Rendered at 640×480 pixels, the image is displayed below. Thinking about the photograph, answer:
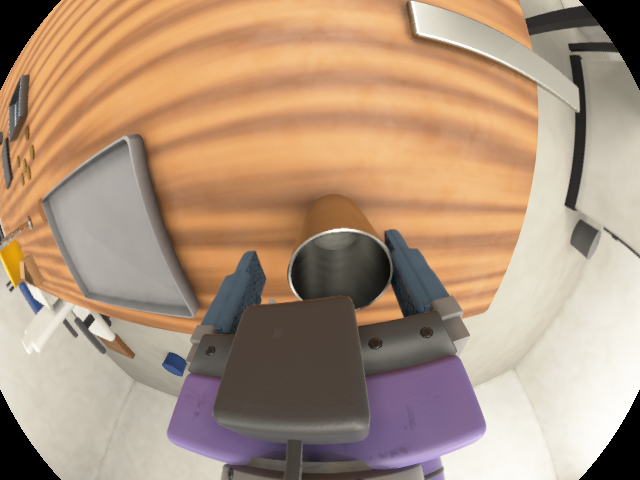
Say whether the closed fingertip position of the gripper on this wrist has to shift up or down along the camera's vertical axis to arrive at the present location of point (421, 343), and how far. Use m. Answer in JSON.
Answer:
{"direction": "down", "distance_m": 0.021}

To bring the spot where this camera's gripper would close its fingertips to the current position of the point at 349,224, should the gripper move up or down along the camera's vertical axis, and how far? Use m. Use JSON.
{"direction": "up", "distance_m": 0.021}

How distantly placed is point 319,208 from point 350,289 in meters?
0.066

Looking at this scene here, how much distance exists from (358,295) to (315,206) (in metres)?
0.076

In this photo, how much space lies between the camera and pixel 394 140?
165 millimetres

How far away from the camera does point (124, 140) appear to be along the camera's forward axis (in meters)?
0.134

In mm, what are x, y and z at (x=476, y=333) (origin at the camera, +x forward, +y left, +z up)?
(1646, -1629, -973)

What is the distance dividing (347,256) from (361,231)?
83 millimetres

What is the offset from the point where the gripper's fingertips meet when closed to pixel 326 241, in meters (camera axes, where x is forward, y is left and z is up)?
(0.045, -0.005, 0.011)

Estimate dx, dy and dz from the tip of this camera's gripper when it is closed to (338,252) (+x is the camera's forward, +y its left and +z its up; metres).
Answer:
(0.045, -0.017, 0.000)

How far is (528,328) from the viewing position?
1.819 meters

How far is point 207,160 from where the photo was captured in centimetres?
17.1

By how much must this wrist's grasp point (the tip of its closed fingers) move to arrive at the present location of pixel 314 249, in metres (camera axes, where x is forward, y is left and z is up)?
(0.038, 0.006, 0.004)

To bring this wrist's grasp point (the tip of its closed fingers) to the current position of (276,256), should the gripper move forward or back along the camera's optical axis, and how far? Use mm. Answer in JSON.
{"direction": "forward", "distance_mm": 63}

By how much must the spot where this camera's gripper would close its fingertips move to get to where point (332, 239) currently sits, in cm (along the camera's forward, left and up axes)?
(4.4, -1.1, 1.3)

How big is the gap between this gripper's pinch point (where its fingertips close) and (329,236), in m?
0.046

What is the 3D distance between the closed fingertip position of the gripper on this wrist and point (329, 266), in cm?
3.0

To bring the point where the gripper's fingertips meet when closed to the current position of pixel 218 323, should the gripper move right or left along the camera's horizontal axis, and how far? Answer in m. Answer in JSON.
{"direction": "left", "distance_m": 0.052}

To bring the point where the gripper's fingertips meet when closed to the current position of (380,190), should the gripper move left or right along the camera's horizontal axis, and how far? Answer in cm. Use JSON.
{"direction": "right", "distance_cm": 5.5}

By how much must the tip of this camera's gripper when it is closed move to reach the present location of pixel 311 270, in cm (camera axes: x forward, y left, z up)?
(1.1, 0.8, -1.2)
